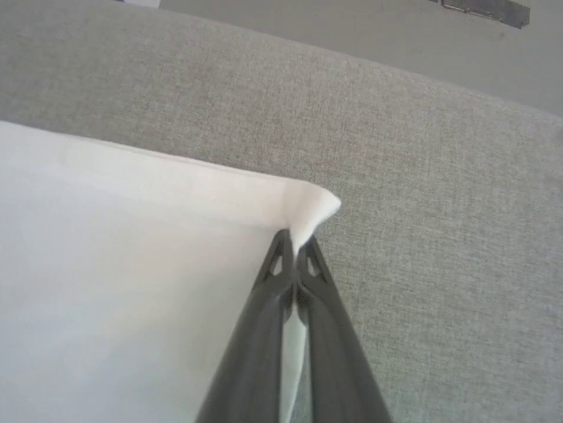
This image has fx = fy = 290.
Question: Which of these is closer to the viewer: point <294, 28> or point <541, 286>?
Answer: Point <541, 286>

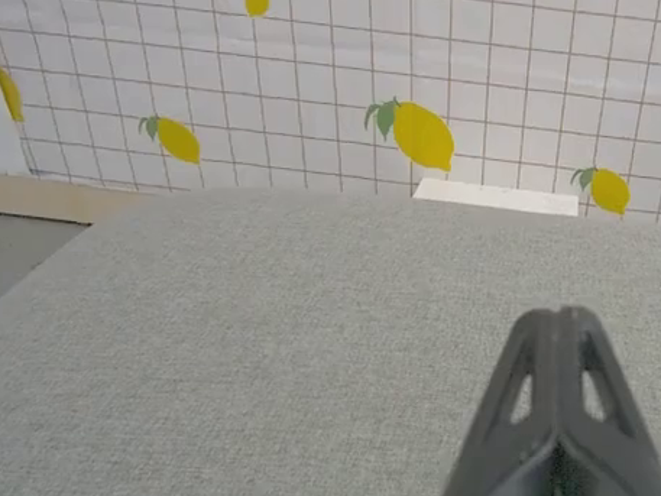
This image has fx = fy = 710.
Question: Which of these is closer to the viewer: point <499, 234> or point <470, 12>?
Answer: Point <499, 234>

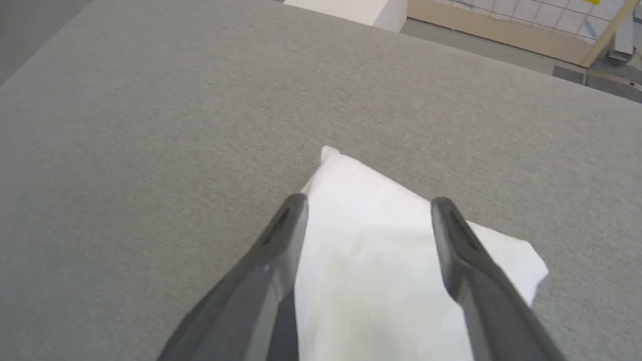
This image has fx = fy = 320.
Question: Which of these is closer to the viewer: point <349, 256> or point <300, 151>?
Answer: Point <349, 256>

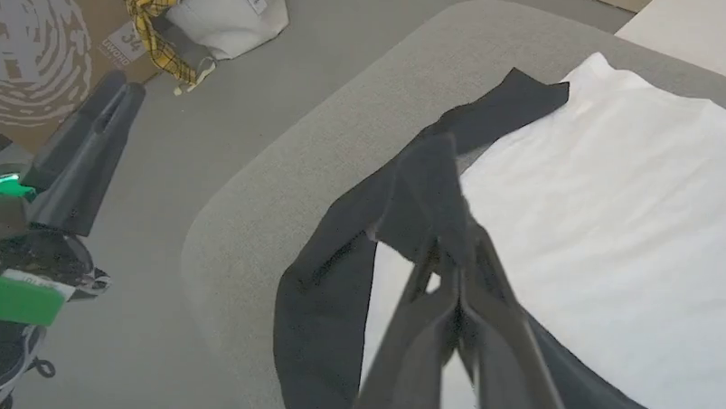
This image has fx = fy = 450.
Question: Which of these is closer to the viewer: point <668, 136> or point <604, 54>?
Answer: Point <668, 136>

